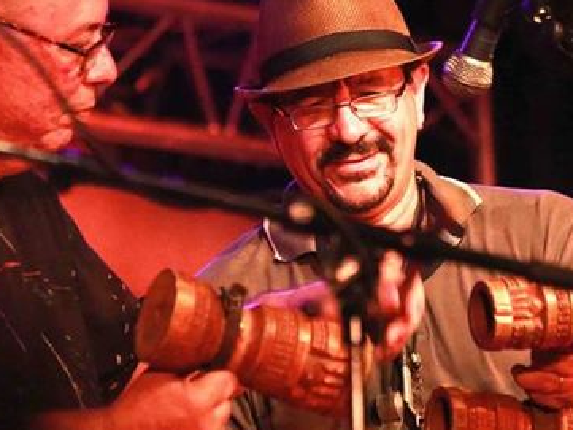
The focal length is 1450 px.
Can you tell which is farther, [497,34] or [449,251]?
[497,34]

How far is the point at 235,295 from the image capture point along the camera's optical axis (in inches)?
102

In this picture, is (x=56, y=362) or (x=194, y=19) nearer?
(x=56, y=362)

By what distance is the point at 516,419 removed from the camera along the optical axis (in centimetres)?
295

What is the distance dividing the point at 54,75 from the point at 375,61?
921 millimetres

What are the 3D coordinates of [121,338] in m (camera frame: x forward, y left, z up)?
(3.42, 0.39, -0.29)

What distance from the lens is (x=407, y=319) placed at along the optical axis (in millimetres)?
2540

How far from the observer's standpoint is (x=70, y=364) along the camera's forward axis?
3120 mm

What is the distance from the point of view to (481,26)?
3.28 meters

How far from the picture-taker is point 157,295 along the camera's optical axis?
2.55 metres

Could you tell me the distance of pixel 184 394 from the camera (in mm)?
2599

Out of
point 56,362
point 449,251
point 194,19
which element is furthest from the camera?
point 194,19

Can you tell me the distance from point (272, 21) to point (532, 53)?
4.39 metres

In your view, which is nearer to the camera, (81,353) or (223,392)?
(223,392)

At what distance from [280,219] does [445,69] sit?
3.82 feet

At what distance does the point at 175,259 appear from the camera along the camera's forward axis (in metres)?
7.71

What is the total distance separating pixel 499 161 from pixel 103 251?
2.35 metres

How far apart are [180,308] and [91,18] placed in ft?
3.17

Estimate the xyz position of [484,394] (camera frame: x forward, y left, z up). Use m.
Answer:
(2.98, -0.41, -0.37)

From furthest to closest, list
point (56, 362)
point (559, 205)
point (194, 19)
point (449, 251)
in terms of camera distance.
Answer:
1. point (194, 19)
2. point (559, 205)
3. point (56, 362)
4. point (449, 251)

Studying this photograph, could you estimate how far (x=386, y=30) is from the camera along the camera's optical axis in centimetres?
384

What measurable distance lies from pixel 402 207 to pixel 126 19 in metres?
4.12

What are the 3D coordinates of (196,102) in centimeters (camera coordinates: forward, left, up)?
(806, 50, 63)
